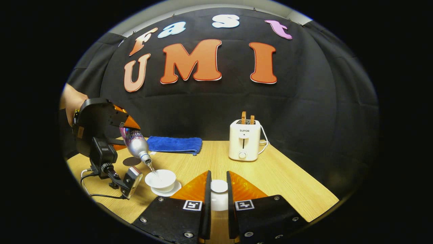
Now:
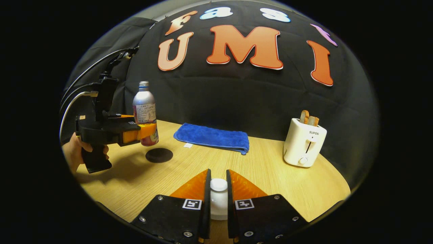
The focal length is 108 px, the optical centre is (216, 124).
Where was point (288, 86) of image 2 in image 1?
[228, 93]
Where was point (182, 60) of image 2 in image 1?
[142, 81]
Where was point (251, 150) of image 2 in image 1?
[202, 152]
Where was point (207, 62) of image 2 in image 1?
[161, 82]
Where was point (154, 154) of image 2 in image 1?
[128, 161]
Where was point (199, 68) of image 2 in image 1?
[156, 88]
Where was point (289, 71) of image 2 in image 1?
[228, 79]
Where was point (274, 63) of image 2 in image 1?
[214, 75]
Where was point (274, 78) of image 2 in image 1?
[215, 88]
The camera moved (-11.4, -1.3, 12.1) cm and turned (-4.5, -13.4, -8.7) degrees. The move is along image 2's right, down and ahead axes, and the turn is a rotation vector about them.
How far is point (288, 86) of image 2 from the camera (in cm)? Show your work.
In image 1: (228, 93)
Lens distortion: too large to triangulate
Depth ≈ 40.8 cm
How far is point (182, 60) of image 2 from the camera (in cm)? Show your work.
In image 1: (142, 81)
Lens distortion: too large to triangulate
Depth ≈ 52.7 cm
